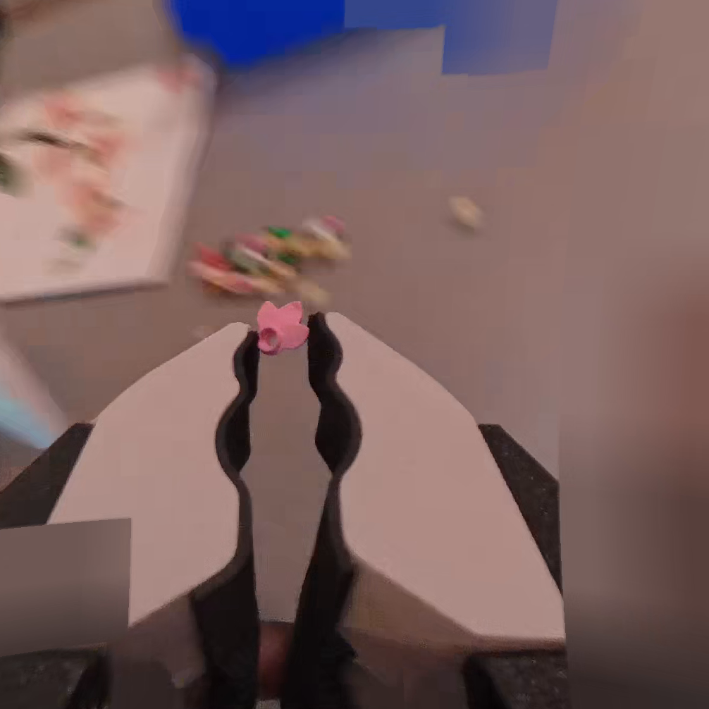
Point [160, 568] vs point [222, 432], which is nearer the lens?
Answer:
Point [160, 568] is nearer the lens.
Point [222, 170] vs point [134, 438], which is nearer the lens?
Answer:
Point [134, 438] is nearer the lens.
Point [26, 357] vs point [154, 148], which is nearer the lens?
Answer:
Point [26, 357] is nearer the lens.
